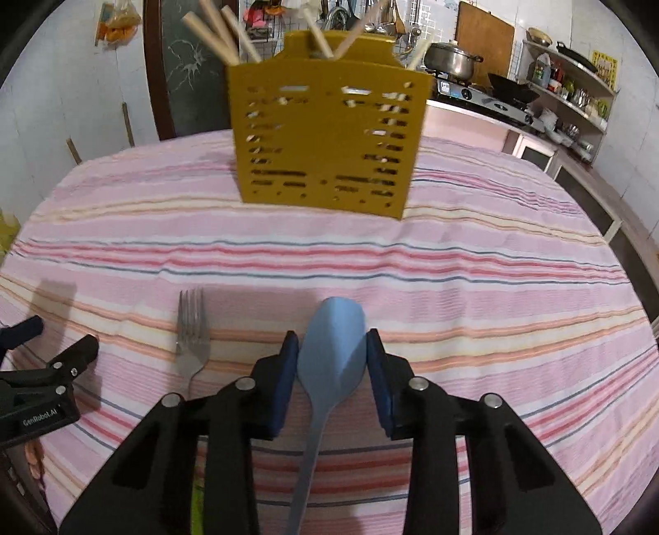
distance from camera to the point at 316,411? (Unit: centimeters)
10.1 cm.
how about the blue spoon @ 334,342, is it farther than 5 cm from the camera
Yes.
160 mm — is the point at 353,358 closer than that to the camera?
Yes.
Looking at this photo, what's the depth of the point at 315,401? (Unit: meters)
0.104 m.
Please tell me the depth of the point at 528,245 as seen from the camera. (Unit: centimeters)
20.6 cm.
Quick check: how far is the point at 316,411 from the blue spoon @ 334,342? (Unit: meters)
0.034 m.
